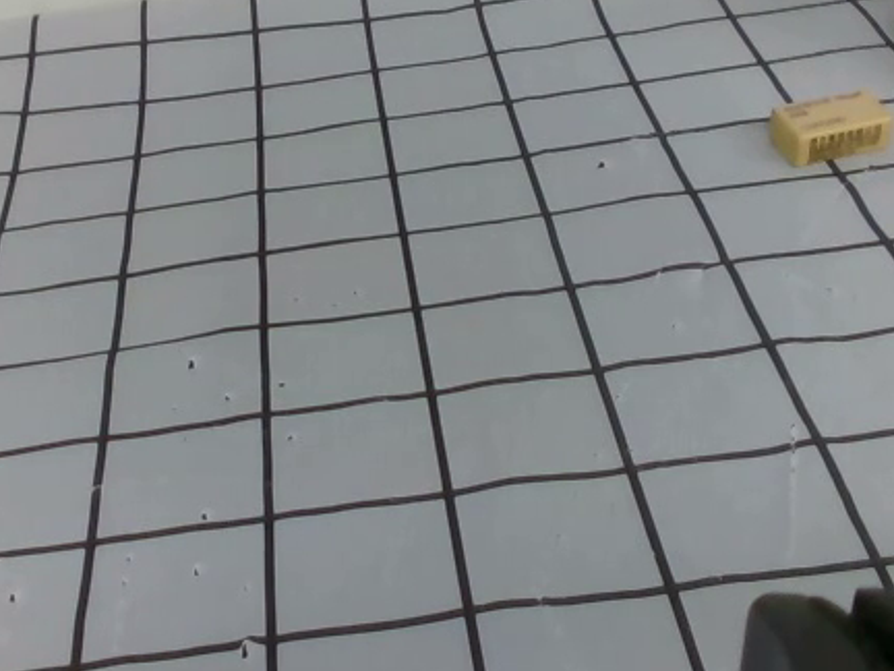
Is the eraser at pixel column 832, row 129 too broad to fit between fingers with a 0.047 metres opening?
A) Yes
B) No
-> B) No
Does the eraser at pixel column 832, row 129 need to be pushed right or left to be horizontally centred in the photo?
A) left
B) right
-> A) left
